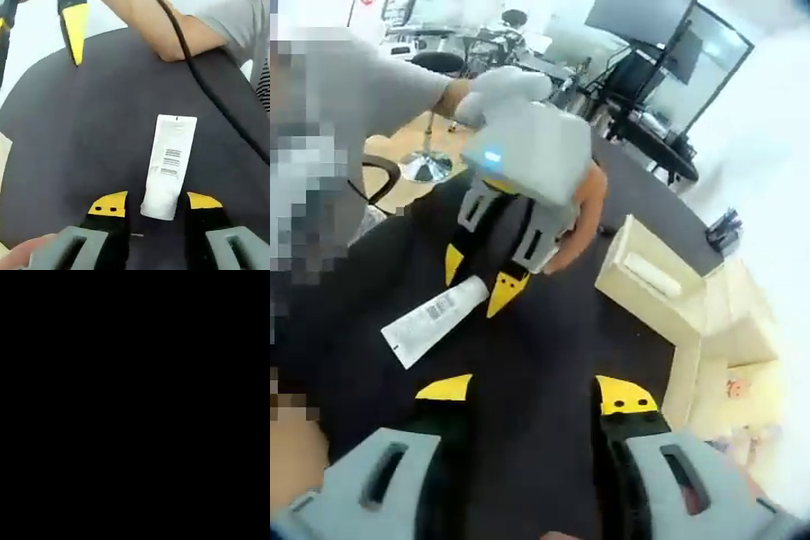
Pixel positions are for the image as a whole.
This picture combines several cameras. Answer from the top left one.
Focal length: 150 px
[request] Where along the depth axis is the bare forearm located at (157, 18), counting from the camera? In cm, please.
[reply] 16.7cm
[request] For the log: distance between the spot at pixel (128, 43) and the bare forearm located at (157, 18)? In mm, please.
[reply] 159mm
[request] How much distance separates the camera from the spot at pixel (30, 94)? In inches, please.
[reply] 12.6in
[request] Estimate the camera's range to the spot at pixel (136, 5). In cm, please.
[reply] 15.3cm
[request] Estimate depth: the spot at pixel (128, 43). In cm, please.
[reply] 31.0cm
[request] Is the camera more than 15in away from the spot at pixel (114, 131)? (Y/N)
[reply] N
